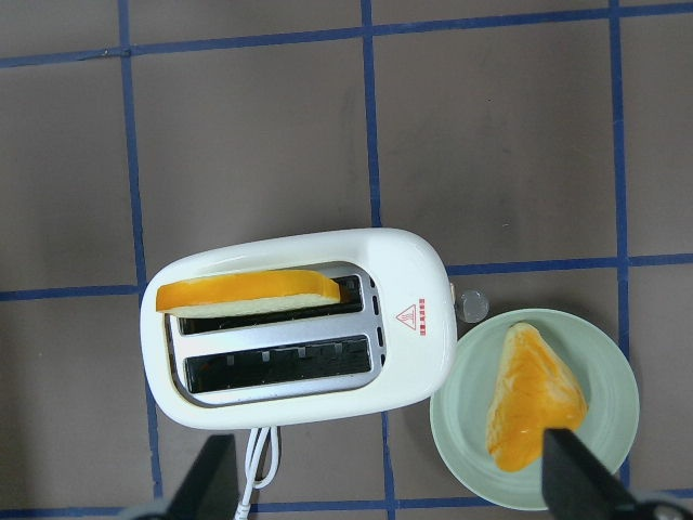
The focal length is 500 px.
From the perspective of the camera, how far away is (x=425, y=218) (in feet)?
1.645

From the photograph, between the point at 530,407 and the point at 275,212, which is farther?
the point at 275,212

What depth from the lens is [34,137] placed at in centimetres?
51.5

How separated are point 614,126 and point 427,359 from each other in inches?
12.56

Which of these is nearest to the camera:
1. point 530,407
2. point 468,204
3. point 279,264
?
point 279,264

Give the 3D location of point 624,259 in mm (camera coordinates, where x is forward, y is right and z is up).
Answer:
(494, 268, -3)

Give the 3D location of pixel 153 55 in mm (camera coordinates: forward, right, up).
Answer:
(504, -201, 203)

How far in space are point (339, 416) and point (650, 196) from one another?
372 mm

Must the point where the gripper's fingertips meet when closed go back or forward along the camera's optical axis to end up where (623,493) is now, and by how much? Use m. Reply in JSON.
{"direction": "back", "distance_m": 0.048}

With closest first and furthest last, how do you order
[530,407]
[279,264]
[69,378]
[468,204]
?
[279,264] → [530,407] → [468,204] → [69,378]

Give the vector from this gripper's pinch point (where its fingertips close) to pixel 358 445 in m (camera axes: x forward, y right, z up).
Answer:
(0.359, -0.005, -0.136)

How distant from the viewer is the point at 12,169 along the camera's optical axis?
1.702 ft

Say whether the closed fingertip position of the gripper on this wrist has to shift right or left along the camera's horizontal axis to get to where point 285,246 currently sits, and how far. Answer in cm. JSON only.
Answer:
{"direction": "left", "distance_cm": 5.8}

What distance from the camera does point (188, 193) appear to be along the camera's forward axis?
1.678 feet

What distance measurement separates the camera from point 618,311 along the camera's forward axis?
49.7cm

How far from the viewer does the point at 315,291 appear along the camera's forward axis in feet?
0.961

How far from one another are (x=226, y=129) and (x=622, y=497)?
18.62 inches

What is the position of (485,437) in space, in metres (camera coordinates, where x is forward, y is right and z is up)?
(0.508, 0.135, -0.183)

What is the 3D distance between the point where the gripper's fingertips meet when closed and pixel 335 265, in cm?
19.6

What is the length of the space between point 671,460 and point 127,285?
0.587m

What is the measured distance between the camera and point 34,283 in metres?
0.527

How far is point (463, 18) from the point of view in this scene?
48.7 centimetres

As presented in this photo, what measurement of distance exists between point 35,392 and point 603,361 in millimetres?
591

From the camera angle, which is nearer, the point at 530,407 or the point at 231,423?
the point at 231,423

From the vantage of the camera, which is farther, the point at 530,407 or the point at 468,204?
the point at 468,204

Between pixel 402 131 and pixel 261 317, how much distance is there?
0.813 feet

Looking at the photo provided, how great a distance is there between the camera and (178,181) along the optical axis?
511 mm
